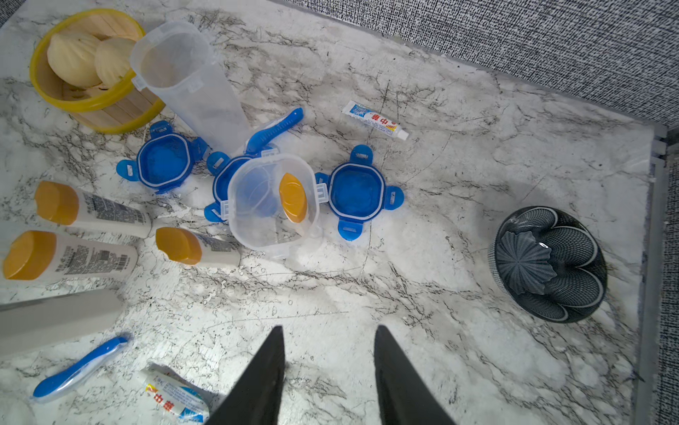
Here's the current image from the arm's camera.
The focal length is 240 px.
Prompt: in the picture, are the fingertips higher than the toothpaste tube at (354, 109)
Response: no

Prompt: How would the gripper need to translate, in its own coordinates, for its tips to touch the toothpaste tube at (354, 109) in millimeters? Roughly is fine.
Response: right: 35 millimetres, up: 46 millimetres and forward: 342 millimetres

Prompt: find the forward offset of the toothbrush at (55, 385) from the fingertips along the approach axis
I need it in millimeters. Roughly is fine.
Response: approx. 94 millimetres

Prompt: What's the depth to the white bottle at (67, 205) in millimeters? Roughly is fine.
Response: approx. 232 millimetres

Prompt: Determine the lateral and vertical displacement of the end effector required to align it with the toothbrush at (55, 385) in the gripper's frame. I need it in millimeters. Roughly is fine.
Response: left: 321 millimetres and down: 210 millimetres

